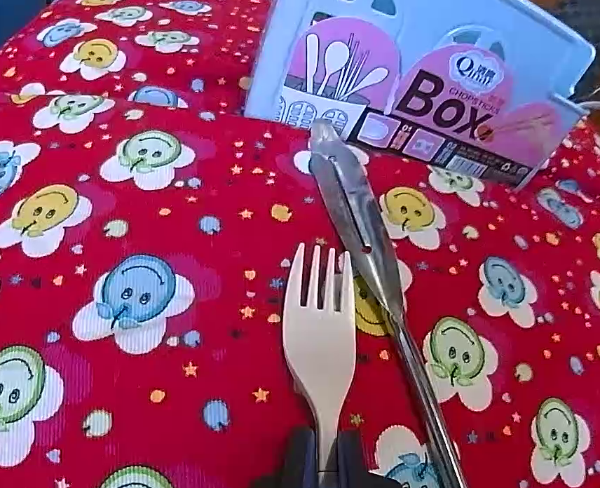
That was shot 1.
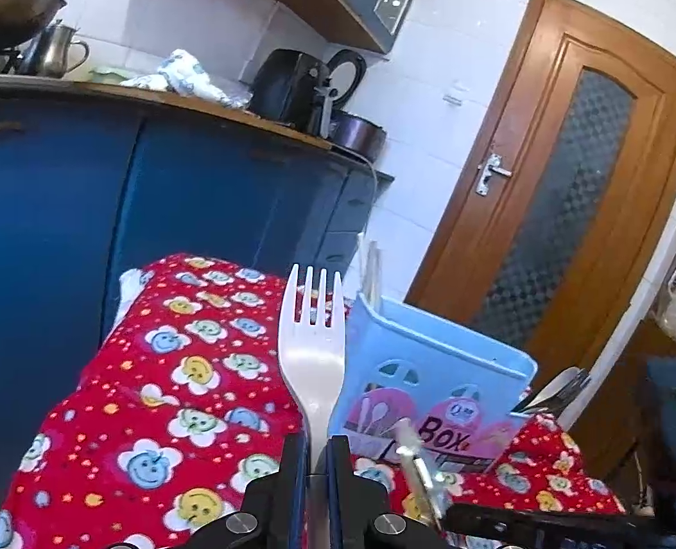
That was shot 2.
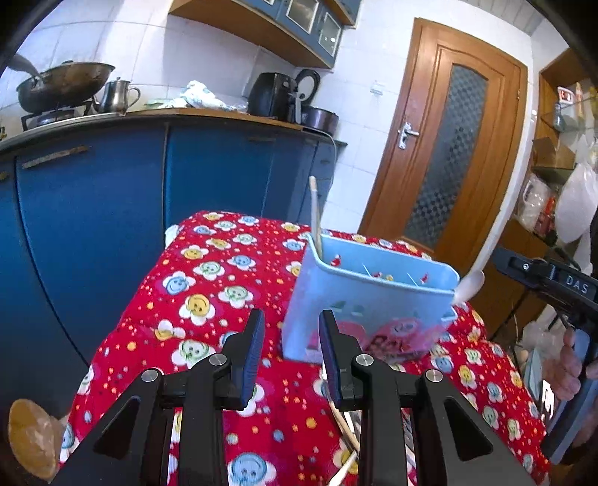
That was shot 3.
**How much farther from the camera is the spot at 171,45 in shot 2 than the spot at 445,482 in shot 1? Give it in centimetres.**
87.6 cm

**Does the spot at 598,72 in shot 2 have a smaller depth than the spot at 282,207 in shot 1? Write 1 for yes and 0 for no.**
0

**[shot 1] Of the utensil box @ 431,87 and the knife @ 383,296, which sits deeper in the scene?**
The utensil box

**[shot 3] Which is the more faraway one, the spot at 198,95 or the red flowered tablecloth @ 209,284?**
The spot at 198,95

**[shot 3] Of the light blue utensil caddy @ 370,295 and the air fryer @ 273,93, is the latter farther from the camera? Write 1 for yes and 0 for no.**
1

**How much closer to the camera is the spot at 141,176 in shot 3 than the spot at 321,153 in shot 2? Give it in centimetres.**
65.4 cm

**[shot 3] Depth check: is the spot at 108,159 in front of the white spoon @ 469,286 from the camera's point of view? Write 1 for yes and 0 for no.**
0

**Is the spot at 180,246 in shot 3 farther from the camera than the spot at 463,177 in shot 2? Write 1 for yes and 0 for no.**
0

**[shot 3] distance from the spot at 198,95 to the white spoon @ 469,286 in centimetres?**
76.4 cm

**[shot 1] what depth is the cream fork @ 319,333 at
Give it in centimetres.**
14.1 cm

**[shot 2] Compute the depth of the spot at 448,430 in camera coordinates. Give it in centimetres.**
28.8 cm

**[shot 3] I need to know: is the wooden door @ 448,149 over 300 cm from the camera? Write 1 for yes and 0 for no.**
0

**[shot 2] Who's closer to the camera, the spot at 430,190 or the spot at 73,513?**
The spot at 73,513

